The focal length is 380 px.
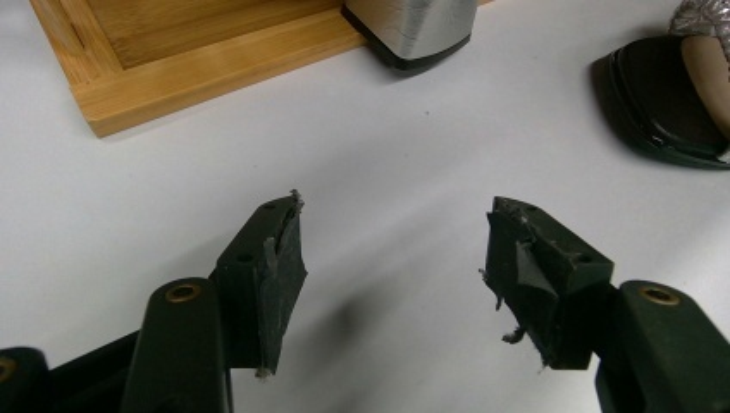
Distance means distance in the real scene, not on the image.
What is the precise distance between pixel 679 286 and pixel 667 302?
136 millimetres

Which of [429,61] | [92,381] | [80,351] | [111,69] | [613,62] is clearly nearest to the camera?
[92,381]

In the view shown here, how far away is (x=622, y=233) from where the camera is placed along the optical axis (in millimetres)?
173

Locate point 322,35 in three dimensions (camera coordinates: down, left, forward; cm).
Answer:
(-8.3, 2.1, 18.1)

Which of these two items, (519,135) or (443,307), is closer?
(443,307)

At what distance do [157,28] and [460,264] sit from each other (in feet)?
0.56

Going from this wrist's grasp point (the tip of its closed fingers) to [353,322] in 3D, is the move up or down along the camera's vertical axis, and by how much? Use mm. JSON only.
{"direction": "down", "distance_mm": 35}

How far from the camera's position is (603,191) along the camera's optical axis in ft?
0.60

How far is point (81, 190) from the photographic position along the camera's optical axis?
139 millimetres

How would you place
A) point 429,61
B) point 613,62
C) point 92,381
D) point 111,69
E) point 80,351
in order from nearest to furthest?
point 92,381 < point 80,351 < point 111,69 < point 429,61 < point 613,62

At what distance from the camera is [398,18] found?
16.2 centimetres

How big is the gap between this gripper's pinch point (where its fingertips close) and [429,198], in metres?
0.05

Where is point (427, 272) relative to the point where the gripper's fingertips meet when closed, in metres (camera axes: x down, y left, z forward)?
(0.019, -0.015, 0.035)

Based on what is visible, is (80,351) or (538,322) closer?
(538,322)

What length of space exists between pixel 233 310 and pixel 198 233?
78mm

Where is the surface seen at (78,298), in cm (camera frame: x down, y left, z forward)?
(3.1, 9.6, 12.4)

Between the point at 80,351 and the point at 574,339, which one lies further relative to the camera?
the point at 80,351

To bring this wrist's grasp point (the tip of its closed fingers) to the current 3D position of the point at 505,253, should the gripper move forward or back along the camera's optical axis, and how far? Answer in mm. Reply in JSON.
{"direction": "back", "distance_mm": 21}

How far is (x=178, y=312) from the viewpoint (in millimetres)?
62

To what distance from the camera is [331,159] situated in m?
0.16

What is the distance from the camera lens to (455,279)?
0.15 metres

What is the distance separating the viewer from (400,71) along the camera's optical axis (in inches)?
7.55

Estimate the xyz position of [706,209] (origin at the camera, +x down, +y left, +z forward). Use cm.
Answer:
(0.1, -17.4, 18.9)

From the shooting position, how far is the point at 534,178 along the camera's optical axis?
178 mm

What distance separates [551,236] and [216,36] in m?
0.17

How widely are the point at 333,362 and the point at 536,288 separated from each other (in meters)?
0.08

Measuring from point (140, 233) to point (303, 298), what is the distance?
2.54 inches
